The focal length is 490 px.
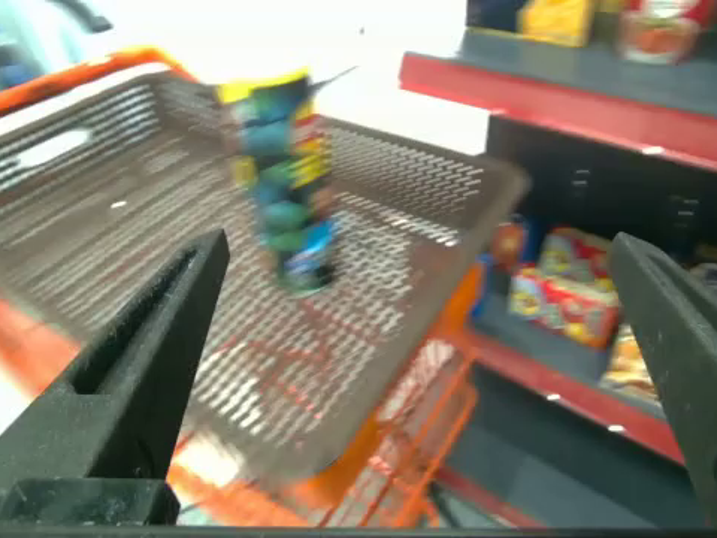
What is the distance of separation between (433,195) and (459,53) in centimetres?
16.4

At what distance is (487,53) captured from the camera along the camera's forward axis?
0.54 metres

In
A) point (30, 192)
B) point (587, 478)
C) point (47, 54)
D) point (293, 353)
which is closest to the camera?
point (293, 353)

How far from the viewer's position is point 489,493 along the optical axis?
3.094ft

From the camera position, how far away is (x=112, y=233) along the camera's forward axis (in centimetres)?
54.4

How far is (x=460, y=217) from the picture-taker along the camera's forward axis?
1.696 ft

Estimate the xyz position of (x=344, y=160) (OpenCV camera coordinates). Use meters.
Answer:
(-0.015, -0.123, 0.559)

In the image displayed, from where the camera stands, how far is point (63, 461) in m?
0.07

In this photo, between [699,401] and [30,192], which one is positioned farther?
[30,192]

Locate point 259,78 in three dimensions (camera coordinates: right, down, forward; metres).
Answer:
(-0.067, -0.128, 0.334)

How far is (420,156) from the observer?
1.690 ft

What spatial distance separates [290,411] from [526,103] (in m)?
0.38

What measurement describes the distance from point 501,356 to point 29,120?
2.243 feet

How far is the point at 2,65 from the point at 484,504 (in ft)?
5.24

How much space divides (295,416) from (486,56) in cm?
42.4

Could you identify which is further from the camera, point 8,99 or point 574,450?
point 574,450

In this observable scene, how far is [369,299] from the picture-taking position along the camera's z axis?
46.7 centimetres

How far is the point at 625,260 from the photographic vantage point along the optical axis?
0.379 feet

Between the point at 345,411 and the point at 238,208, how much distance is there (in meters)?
0.31

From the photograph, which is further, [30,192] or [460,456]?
[460,456]

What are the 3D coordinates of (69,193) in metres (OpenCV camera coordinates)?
(-0.337, -0.088, 0.584)

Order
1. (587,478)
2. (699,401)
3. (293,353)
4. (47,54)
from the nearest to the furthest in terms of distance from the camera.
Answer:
1. (699,401)
2. (293,353)
3. (587,478)
4. (47,54)

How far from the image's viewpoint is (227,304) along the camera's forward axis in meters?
0.47
